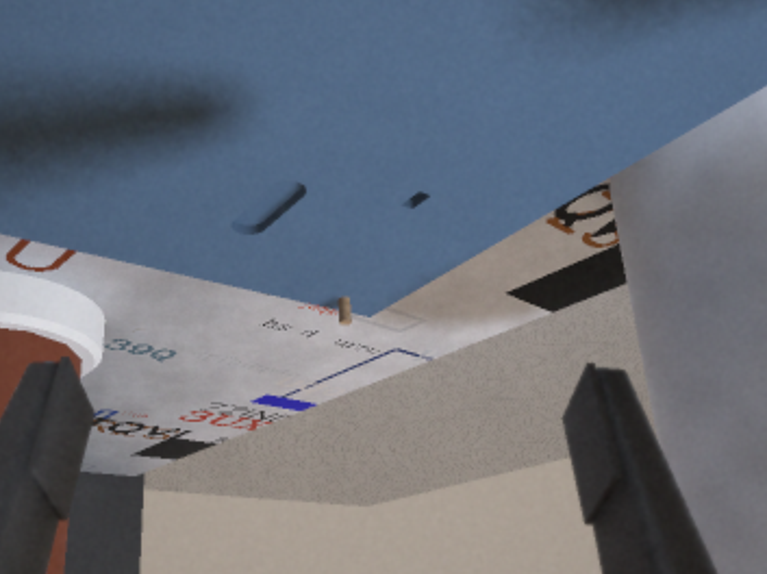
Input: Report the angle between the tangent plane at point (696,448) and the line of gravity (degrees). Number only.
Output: 2
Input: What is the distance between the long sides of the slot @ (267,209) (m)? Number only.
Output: 0.01
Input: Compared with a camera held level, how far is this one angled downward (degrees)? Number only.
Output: 25
